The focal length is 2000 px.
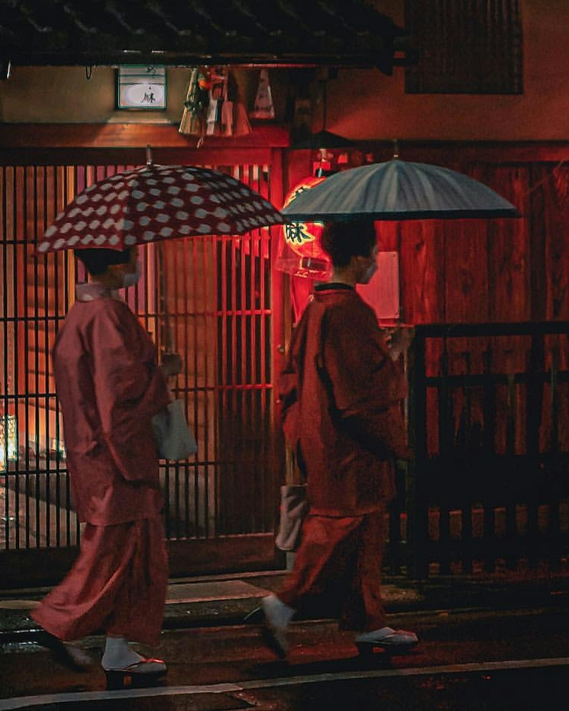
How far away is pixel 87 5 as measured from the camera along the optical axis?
13620mm

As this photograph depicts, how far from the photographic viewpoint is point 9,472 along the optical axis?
14.2 meters

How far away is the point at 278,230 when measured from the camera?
14459 mm

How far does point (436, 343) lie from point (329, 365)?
14.4 feet

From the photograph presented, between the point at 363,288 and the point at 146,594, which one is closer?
the point at 146,594

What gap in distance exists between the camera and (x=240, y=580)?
14.2 meters

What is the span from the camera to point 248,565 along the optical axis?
14.5m

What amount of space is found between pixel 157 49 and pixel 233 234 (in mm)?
3019

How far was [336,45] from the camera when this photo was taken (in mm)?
13479

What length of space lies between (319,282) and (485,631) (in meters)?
2.38

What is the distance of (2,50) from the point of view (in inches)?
507

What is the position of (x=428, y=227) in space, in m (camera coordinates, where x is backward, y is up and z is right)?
(-15.08, 0.97, 1.09)

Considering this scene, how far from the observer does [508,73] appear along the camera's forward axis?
15.2 metres

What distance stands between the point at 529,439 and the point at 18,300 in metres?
3.68

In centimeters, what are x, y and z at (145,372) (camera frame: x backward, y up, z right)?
(-1020, -9, -71)

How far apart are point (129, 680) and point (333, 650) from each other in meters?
1.39

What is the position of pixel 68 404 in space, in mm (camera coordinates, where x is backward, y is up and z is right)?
(-10252, -252, -1103)

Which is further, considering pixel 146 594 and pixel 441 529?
pixel 441 529

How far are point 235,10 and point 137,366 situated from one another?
4341 millimetres

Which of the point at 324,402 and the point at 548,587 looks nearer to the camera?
the point at 324,402

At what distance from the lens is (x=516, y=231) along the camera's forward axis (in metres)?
15.3
